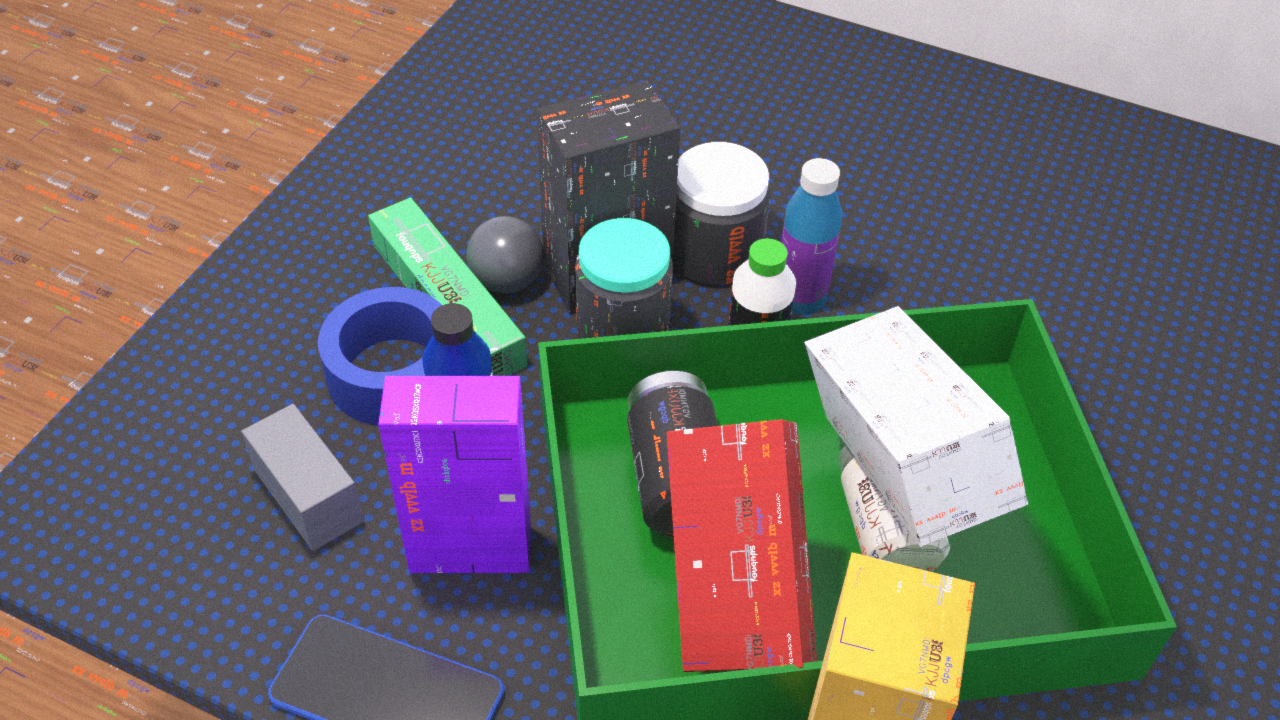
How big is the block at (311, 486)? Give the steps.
Actual size: about 10.6 cm
Opposite edges: (263, 419), (344, 532)
Size in pixels = sqrt((344 - 263)^2 + (532 - 419)^2) = 139 px
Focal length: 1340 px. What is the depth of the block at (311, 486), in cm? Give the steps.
Depth = focal length * actual size / size in pixels = 1340 * 10.6 / 139 = 102.2 cm
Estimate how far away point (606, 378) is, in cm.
108.1
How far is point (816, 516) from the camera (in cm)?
103.1
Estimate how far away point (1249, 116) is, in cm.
132.4
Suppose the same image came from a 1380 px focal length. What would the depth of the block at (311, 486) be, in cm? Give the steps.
Depth = focal length * actual size / size in pixels = 1380 * 10.6 / 139 = 105.2 cm
